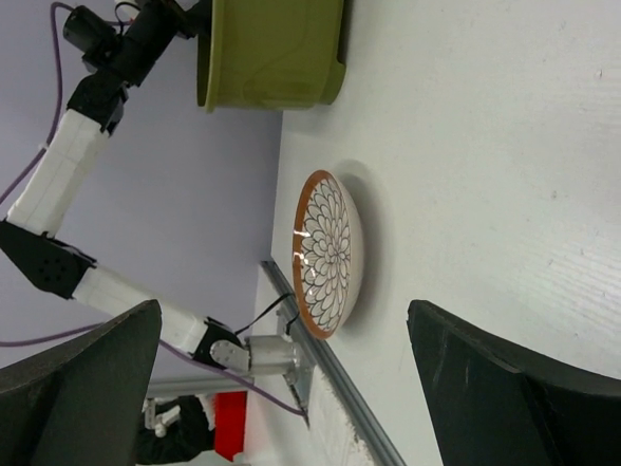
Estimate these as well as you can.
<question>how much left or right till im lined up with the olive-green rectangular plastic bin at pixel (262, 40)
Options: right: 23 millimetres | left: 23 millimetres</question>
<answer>left: 23 millimetres</answer>
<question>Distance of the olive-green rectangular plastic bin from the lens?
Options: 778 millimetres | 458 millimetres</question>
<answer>458 millimetres</answer>
